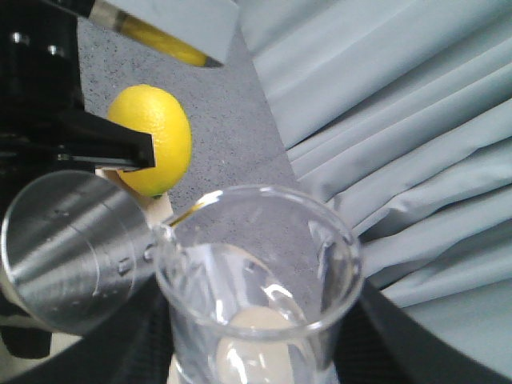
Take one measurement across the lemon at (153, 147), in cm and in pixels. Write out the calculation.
Actual size ≈ 8.2 cm
Edges: (141, 85), (163, 193)
Size in the image = sqrt((163 - 141)^2 + (193 - 85)^2) = 110 px
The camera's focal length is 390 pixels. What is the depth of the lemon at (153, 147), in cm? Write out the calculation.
Distance from the camera = focal length * actual size / size in the image = 390 * 8.2 / 110 = 29.1 cm
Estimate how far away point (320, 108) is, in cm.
63.5
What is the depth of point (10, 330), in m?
0.127
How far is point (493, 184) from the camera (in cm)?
48.0
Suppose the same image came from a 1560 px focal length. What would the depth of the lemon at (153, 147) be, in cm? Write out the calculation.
Distance from the camera = focal length * actual size / size in the image = 1560 * 8.2 / 110 = 116.3 cm
